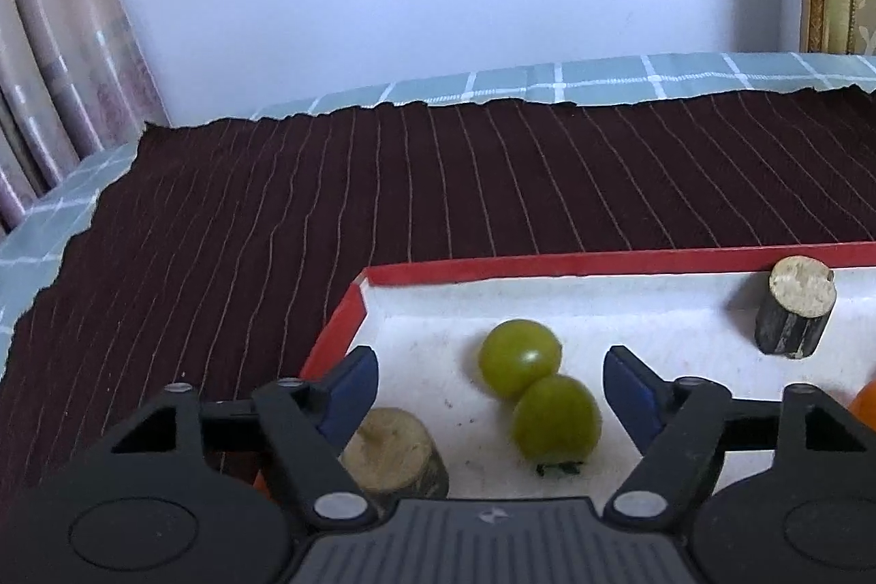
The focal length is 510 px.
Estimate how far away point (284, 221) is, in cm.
35.4
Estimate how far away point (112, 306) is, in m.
0.307
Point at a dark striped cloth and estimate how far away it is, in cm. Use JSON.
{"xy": [210, 267], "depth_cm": 32.4}
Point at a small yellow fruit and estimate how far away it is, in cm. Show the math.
Location: (555, 421)
Endpoints: (512, 419), (601, 419)
Size in the image = 601 - 512 = 89 px
True size ~ 3.2 cm
Depth = focal length * true size / size in the image = 510 * 3.2 / 89 = 18.3 cm
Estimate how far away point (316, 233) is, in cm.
33.4
